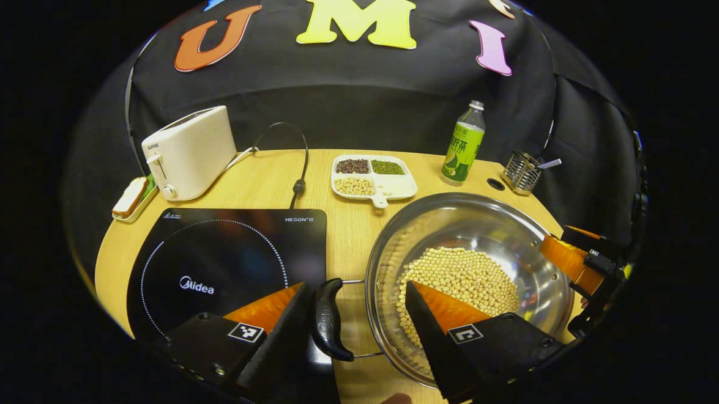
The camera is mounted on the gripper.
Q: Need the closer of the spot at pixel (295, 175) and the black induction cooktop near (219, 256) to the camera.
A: The black induction cooktop near (219, 256)
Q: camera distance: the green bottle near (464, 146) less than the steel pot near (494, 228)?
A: No
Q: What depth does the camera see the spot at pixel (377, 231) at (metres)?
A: Roughly 0.260 metres
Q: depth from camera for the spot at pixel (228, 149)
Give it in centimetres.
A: Roughly 37.9 centimetres
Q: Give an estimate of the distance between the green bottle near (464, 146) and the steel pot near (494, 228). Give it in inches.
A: Roughly 7.6 inches
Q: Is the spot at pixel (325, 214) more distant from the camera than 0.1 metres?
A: Yes
